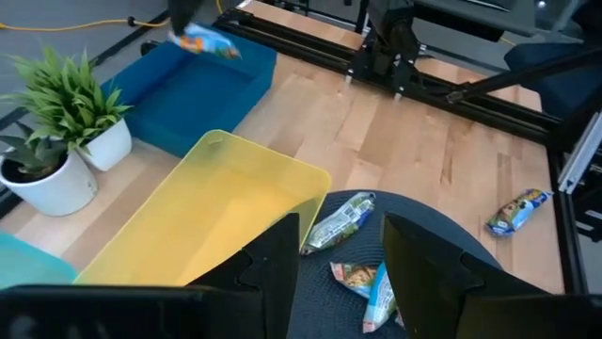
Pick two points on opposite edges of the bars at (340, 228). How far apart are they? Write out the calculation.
Real size ≈ 3.7 cm
Edge pixels: (331, 215), (347, 236)
Size in pixels = √((347 - 331)² + (236 - 215)²) = 26 px
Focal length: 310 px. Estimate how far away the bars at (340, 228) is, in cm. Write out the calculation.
Depth = focal length × real size / size in pixels = 310 × 3.7 / 26 = 44.1 cm
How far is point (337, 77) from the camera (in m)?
0.64
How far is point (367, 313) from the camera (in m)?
0.35
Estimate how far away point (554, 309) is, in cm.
3.8
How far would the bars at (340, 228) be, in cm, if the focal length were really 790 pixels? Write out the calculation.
Depth = focal length × real size / size in pixels = 790 × 3.7 / 26 = 112.4 cm
